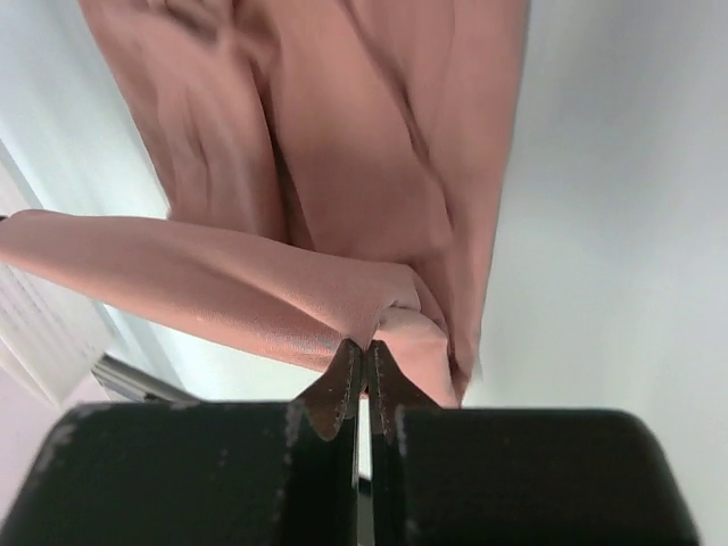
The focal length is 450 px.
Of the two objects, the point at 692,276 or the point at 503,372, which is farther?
the point at 503,372

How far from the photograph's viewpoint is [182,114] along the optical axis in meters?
0.245

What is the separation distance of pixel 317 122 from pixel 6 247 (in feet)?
0.571

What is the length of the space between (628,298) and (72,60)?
0.363 metres

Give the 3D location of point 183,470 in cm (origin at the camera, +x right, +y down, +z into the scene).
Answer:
(-1.3, 1.4, 3.2)

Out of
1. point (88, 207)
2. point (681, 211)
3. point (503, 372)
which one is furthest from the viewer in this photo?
point (88, 207)

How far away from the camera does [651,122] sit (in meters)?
0.145

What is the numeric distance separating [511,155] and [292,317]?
0.110 m

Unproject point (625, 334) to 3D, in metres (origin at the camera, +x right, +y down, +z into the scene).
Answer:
(0.119, 0.028, 0.205)

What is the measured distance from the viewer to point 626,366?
0.711ft

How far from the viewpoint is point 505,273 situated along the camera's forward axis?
0.219 m

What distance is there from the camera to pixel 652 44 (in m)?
0.132

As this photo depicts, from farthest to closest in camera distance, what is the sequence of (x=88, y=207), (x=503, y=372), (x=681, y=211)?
(x=88, y=207), (x=503, y=372), (x=681, y=211)

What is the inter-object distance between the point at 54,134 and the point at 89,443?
0.447m

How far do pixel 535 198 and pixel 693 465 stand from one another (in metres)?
0.176

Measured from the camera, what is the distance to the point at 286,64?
0.651 ft

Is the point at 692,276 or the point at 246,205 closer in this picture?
the point at 692,276

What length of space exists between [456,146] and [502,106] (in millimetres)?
25

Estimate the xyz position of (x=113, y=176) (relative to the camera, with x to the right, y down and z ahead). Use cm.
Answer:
(-21.4, -8.2, 36.8)

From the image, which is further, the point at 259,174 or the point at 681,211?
the point at 259,174

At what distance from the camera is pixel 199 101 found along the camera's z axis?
0.757 ft

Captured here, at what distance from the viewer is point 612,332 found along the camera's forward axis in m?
0.208

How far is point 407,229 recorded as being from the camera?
0.214 meters
